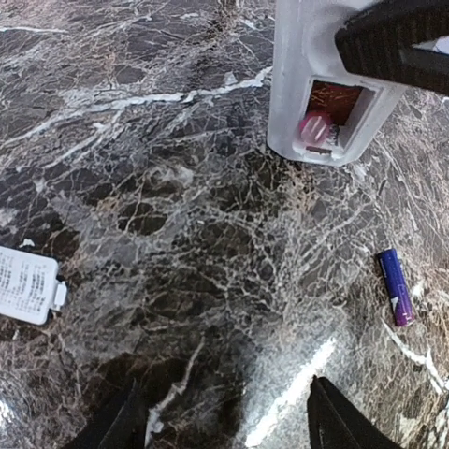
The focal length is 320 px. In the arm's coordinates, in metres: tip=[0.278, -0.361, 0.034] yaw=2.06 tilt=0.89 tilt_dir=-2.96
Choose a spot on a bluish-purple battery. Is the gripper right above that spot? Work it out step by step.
Bluish-purple battery: pixel (389, 259)
Spot straight below the gripper: (208, 390)
Offset right in the picture ~ 0.097 m
Offset up in the picture ~ 0.057 m
Picture right, in the arm's axes = (cos(yaw), sin(yaw)) = (cos(2.06), sin(2.06)) = (-0.470, 0.883)
Picture up, in the arm's axes = (-sin(yaw), cos(yaw)) = (-0.883, -0.470)
Move = offset right * picture right + offset up * picture up = 0.097 * (-0.470, 0.883) + 0.057 * (-0.883, -0.470) = (-0.096, 0.059) m
Goal = tip + move = (0.278, -0.361) + (-0.096, 0.059) = (0.182, -0.302) m
Distance to move = sqrt((-0.096)**2 + 0.059**2) = 0.113 m
Lined up (within 0.02 m)? 0.113 >= 0.02, so no
